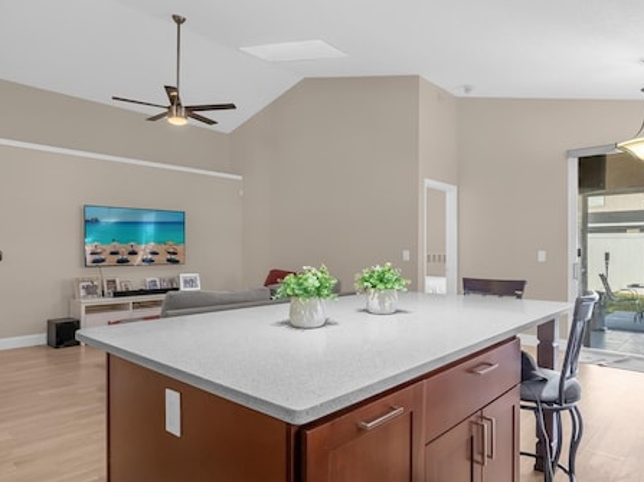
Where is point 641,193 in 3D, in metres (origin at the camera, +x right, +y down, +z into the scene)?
(3.58, -0.53, 5.15)

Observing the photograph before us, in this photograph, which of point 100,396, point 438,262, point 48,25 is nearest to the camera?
point 100,396

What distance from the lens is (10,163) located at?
5485mm

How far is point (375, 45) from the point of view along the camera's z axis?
4578 mm

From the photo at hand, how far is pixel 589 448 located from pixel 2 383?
464 centimetres

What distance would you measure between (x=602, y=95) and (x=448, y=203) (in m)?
2.09

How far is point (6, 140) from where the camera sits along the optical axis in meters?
5.46

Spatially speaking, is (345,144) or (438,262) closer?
(345,144)

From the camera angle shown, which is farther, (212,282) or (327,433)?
(212,282)

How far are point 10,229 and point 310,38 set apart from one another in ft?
13.5

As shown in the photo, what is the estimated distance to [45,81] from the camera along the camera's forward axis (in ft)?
19.5

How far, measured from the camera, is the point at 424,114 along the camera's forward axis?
5.56 m

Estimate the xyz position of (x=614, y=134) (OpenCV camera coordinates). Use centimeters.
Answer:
(324, -118, 510)

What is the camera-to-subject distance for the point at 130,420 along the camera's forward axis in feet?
4.88

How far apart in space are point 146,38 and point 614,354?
642 centimetres

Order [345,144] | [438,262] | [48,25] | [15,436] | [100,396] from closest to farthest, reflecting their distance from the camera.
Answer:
[15,436] → [100,396] → [48,25] → [345,144] → [438,262]

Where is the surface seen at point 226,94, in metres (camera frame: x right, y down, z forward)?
(-1.39, -2.16, 6.86)

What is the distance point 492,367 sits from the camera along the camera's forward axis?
5.33 ft

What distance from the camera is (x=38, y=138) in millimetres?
6064

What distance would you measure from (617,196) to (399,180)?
8.15 ft

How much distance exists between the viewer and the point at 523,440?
278 cm

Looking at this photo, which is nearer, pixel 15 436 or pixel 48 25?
pixel 15 436

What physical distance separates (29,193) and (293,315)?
5.22 m
